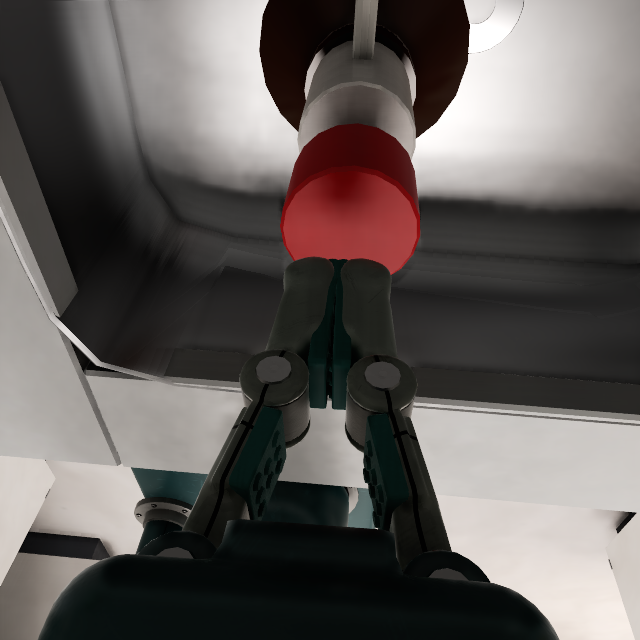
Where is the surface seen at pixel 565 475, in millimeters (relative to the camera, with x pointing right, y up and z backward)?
(199, -126, -419)

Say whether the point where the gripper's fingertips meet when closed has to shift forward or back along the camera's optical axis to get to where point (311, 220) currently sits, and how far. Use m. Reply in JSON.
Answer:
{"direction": "forward", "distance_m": 0.025}

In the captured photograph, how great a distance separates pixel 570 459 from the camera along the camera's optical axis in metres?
0.404

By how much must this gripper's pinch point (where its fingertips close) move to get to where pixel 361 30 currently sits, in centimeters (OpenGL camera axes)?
(1.1, 10.3, -6.8)

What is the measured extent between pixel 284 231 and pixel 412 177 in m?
0.041

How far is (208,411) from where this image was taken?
40.1 cm

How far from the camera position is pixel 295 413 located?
9.6cm

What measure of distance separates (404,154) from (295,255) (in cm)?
4.5

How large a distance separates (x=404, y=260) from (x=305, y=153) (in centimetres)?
4.4

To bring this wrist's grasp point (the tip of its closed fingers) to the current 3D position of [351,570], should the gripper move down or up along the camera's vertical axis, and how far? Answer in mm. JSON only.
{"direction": "down", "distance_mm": 31}

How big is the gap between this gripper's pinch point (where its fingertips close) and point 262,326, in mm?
314

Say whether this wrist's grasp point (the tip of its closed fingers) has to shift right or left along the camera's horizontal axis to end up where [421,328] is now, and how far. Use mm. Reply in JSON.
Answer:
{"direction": "right", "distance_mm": 82}

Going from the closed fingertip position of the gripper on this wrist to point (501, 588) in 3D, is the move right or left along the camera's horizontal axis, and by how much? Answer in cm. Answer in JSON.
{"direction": "right", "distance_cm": 1.7}

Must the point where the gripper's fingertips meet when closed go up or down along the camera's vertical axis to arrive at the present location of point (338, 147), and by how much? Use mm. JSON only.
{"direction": "up", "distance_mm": 46}

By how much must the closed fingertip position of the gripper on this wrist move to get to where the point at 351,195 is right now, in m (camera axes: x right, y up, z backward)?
(0.005, 0.031, -0.019)

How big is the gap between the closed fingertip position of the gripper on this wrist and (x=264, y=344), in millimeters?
300

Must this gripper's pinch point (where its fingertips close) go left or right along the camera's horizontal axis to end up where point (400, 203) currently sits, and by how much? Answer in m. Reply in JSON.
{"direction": "right", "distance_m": 0.018}

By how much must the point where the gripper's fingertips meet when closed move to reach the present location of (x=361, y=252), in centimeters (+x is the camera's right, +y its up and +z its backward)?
(0.8, 1.8, -3.1)

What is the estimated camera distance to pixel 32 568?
2.606m

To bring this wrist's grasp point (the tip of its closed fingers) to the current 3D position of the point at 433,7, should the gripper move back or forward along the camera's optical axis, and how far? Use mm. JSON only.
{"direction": "forward", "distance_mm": 119}
